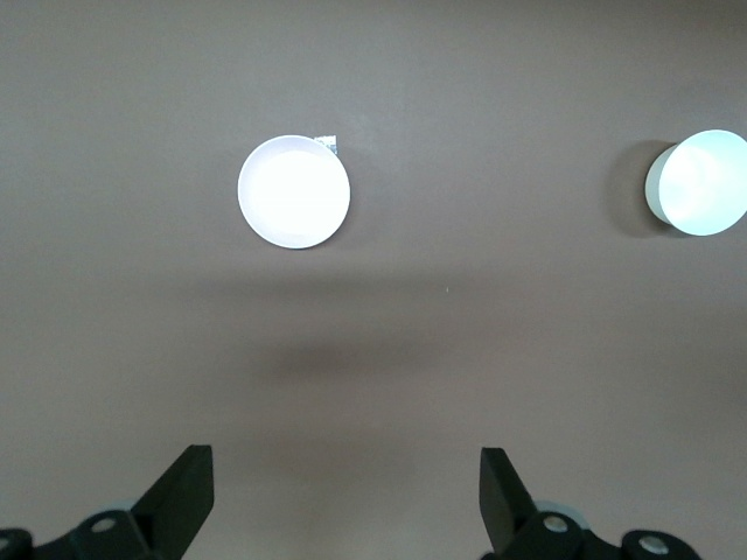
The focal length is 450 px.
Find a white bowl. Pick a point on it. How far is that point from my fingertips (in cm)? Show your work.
Where the fingertips would meet: at (348, 456), depth ≈ 16.4 cm
White bowl: at (698, 183), depth ≈ 55.3 cm
Forward = object depth - fingertip depth = 55.3 - 16.4 = 38.9 cm
Right of the fingertips ≈ 40.7 cm
Down from the fingertips ≈ -18.7 cm
Total distance = sqrt(forward^2 + right^2 + down^2) = sqrt(38.9^2 + 40.7^2 + (-18.7)^2) = 59.3 cm
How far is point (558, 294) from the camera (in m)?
0.574
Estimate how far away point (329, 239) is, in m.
0.540
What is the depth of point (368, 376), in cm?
57.6
